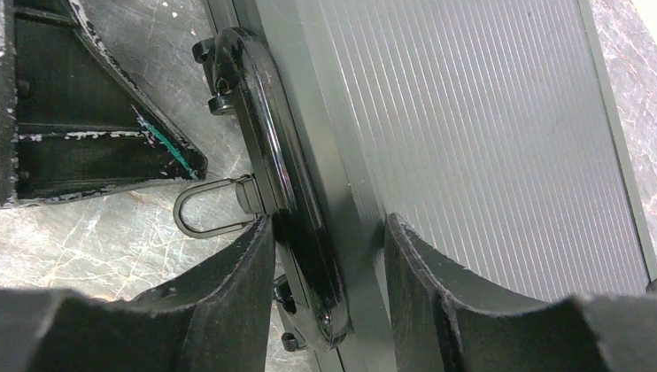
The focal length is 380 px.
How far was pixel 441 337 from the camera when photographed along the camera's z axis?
6.8 cm

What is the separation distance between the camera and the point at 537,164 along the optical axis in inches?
8.03

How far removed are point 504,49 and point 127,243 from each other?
8.85 inches

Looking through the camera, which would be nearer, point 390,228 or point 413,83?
point 390,228

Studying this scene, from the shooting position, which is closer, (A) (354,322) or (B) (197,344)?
(B) (197,344)

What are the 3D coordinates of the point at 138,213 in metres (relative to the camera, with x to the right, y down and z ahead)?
(-0.101, 0.014, 0.205)

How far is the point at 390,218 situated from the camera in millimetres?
136

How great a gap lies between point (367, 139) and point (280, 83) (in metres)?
0.04

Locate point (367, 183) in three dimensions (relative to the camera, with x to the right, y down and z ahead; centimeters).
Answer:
(1.6, -0.1, 15.5)

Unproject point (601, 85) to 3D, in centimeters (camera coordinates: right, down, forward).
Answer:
(16.8, -6.2, 23.0)

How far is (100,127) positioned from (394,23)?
133mm

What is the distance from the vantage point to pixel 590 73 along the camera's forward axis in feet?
0.75

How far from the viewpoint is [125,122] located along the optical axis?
0.506 feet

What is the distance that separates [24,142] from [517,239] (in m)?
0.22

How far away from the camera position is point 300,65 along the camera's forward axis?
147 millimetres

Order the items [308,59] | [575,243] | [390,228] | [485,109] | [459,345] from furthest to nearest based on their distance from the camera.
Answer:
[575,243] → [485,109] → [308,59] → [390,228] → [459,345]

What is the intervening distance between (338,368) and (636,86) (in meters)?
0.45

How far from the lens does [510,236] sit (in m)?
0.20

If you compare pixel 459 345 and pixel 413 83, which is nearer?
pixel 459 345

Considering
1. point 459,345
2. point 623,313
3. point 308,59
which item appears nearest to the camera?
point 623,313

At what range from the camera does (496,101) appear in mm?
195

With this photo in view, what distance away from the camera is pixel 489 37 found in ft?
0.65

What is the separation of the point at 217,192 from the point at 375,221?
10.9 cm
